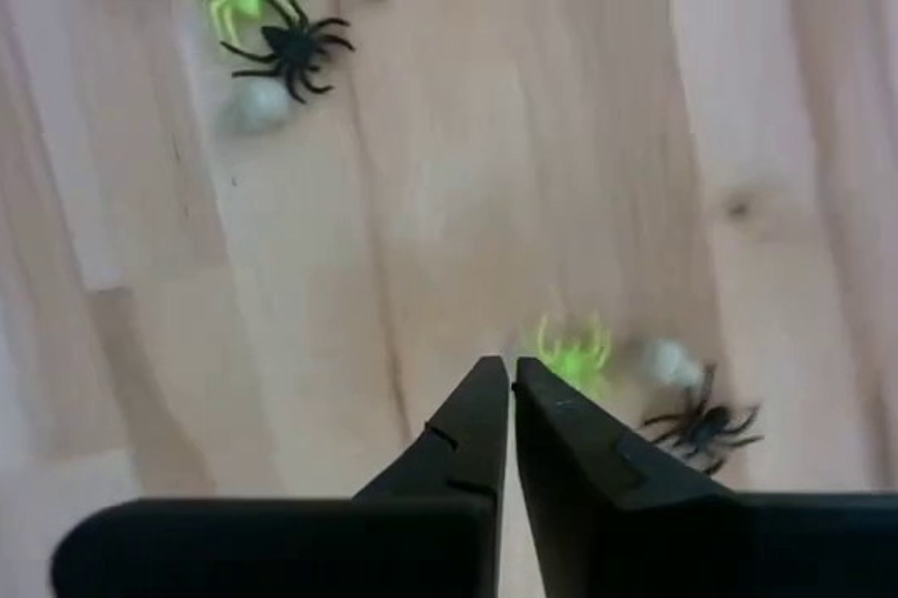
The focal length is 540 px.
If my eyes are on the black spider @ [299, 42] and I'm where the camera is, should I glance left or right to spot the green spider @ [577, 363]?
Right

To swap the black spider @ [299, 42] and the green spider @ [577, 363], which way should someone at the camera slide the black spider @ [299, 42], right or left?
Right

